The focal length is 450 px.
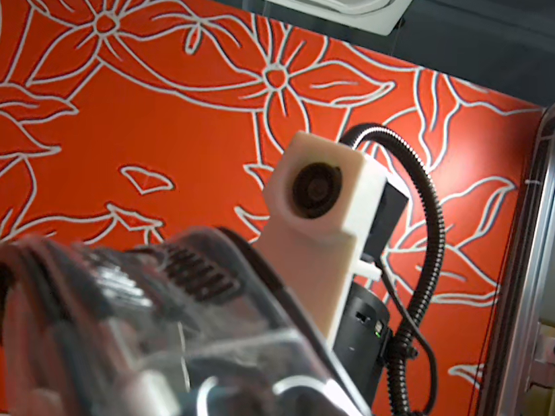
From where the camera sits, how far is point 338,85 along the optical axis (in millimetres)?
783

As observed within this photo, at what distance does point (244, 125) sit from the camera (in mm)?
741

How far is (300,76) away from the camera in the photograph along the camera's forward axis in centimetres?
77.6

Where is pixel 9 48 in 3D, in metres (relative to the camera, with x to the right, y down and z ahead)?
(-0.447, -0.251, 0.704)

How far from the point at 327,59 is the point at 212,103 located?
19.9 centimetres

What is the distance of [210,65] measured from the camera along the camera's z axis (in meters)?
0.754

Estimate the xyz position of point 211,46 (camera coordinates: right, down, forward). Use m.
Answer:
(-0.114, -0.248, 0.762)

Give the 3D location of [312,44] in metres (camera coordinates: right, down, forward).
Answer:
(0.048, -0.247, 0.791)

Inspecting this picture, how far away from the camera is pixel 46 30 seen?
28.40 inches

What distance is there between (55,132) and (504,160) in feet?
2.325

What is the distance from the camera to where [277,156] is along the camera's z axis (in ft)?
2.424

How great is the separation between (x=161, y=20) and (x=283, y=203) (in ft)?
2.194

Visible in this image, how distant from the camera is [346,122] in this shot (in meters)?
0.771

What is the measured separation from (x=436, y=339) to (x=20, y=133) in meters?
0.708

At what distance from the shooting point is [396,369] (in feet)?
0.853

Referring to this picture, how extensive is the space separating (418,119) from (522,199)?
7.50 inches

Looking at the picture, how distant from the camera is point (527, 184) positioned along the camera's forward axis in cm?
79.1
